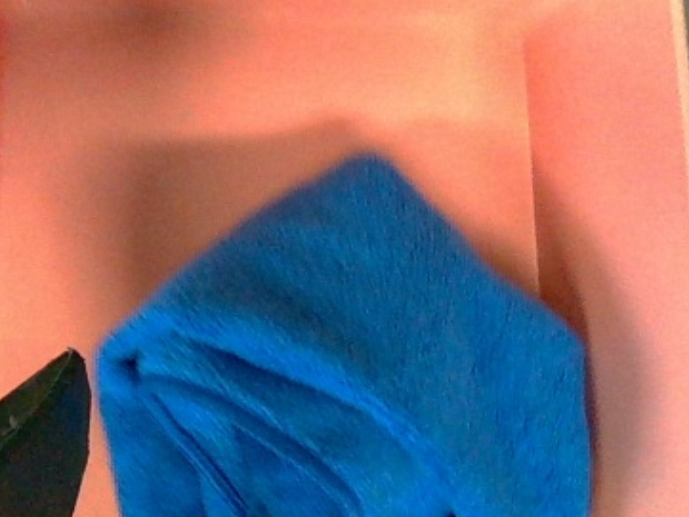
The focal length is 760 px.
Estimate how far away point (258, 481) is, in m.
0.238
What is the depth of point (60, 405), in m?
0.089
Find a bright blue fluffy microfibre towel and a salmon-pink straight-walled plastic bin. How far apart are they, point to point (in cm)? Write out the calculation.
Bright blue fluffy microfibre towel: pixel (336, 393), depth: about 22.5 cm
Salmon-pink straight-walled plastic bin: pixel (125, 37), depth: about 31.5 cm
Gap across the image: about 15.3 cm
Depth gap = 31.5 - 22.5 = 9.0 cm
Distance = sqrt(gap across the image^2 + depth gap^2) = sqrt(15.3^2 + 9.0^2) = 17.8 cm
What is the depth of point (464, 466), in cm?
23.9
